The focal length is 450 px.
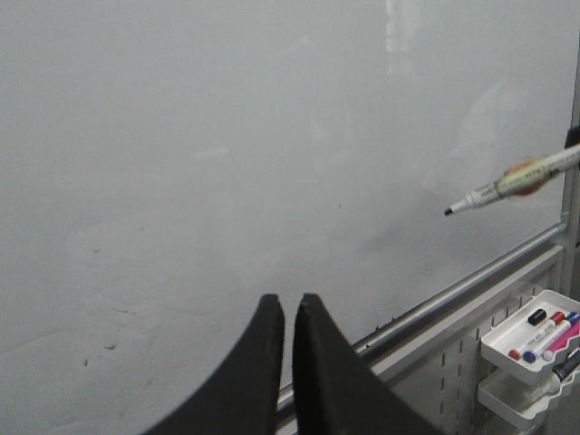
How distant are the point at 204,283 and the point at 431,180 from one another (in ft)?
0.924

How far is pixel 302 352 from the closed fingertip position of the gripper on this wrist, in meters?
0.025

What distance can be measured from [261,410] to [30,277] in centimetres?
26.0

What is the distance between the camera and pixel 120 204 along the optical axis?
0.297 metres

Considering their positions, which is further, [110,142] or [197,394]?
[110,142]

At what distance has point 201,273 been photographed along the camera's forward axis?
34.4 centimetres

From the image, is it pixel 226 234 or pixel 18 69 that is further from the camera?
pixel 226 234

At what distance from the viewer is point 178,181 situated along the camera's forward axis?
31.8 centimetres

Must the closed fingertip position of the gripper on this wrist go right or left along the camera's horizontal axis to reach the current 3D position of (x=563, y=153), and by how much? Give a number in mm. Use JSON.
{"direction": "right", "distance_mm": 204}

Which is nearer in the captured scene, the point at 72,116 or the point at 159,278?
the point at 72,116

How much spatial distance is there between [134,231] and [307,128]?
0.162 m

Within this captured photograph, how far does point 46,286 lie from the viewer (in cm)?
28.1

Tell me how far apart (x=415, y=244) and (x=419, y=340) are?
13.2 centimetres

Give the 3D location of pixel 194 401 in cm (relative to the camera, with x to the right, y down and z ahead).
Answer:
(-1.4, 3.0, 6.8)

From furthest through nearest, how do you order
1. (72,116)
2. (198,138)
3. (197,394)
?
1. (198,138)
2. (72,116)
3. (197,394)

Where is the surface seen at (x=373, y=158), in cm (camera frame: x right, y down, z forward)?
(8.1, -4.0, 43.3)

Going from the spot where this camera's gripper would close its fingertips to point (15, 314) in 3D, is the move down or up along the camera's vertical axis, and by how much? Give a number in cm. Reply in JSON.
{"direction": "down", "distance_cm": 3.6}

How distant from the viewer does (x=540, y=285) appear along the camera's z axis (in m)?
0.755

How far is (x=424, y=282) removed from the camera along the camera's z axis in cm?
53.1

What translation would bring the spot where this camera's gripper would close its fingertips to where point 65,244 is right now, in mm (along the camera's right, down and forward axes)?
(-141, -5, 166)

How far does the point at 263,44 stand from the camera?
33.5cm

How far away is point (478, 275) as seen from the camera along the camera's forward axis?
0.596 metres

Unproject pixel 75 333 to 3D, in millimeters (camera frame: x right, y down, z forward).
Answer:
(-142, 88, 297)

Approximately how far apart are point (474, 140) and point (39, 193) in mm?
454

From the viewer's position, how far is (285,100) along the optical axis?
35.8 centimetres

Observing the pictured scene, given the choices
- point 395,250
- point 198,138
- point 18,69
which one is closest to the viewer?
point 18,69

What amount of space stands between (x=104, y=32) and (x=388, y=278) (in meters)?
0.359
